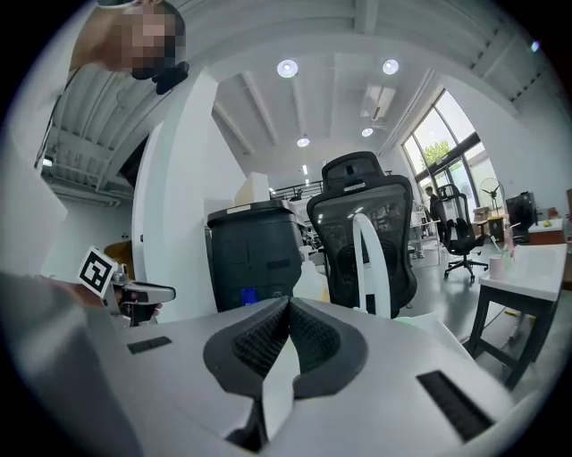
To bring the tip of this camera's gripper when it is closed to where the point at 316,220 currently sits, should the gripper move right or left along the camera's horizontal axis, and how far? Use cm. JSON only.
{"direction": "right", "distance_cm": 15.3}

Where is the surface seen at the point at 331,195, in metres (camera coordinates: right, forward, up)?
(0.200, 0.619, 0.168)

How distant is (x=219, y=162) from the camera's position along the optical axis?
2.301 m

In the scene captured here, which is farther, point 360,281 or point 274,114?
point 274,114

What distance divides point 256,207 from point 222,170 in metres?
2.335

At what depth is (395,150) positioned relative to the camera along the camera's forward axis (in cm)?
483.0

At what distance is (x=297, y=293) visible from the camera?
1.000 ft

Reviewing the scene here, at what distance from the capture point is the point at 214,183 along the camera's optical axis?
2099 millimetres

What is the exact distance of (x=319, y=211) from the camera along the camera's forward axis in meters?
0.680

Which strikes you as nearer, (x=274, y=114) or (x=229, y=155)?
(x=229, y=155)

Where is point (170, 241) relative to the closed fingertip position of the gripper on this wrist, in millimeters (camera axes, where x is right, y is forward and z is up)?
(-479, 340, 7)

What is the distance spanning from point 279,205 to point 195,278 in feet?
1.775

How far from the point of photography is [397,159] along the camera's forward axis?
4.858 meters

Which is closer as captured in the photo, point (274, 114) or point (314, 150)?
point (274, 114)

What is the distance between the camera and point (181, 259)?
490 millimetres

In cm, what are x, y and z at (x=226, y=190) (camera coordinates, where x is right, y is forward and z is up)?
(-122.5, 244.8, 77.6)

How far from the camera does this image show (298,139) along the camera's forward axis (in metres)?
5.306

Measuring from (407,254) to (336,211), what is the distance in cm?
43.5

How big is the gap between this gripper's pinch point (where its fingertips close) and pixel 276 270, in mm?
577

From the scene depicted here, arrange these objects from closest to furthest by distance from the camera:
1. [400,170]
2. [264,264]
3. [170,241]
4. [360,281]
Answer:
[360,281]
[170,241]
[264,264]
[400,170]

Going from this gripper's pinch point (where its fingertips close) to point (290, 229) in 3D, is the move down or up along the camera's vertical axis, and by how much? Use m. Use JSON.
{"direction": "up", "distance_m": 0.055}

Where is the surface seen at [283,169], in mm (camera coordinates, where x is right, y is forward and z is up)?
(-280, 6579, 3140)

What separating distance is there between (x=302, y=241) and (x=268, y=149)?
6.567 m

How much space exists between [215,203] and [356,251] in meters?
2.289

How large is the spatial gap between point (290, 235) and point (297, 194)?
19.037 feet

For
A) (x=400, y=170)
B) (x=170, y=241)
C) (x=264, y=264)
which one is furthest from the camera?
(x=400, y=170)

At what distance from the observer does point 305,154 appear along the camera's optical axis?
606.7 cm
